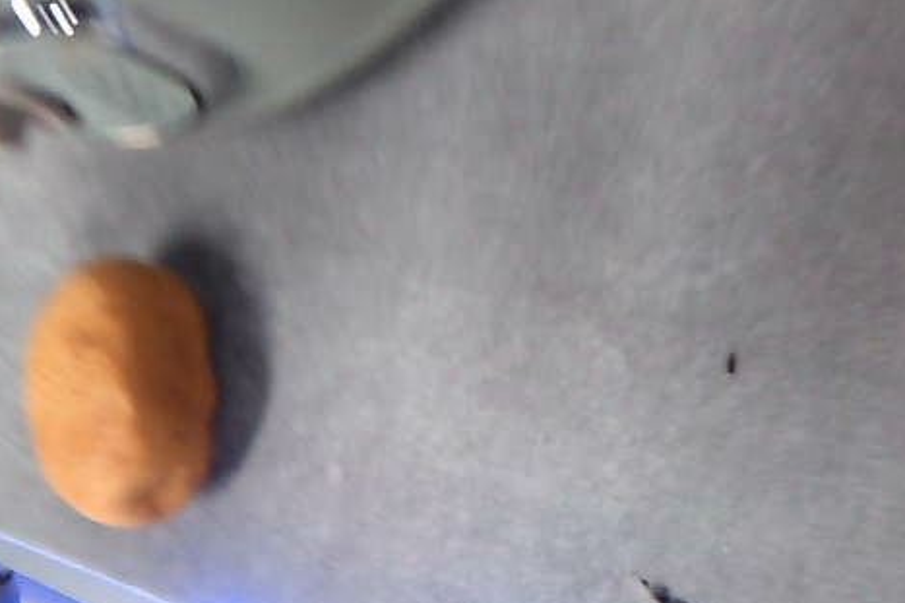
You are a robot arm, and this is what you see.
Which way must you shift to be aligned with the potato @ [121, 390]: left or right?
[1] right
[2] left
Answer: 2
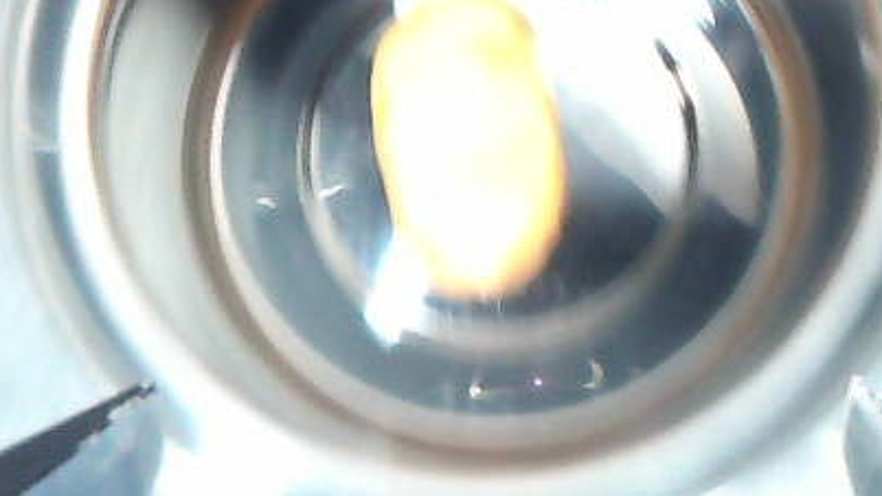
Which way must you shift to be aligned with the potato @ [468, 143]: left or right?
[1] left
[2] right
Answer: 1
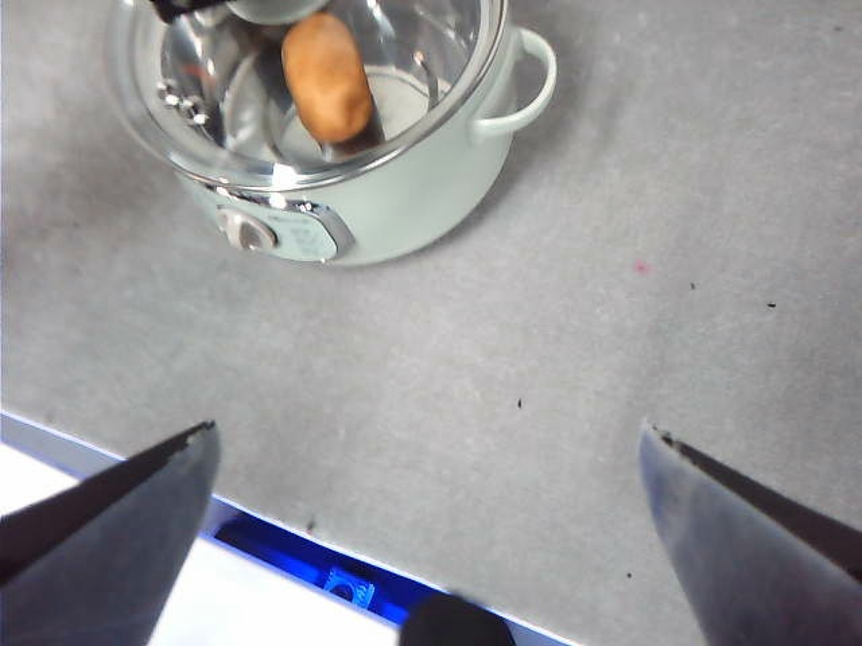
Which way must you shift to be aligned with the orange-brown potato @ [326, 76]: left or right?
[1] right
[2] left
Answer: 2
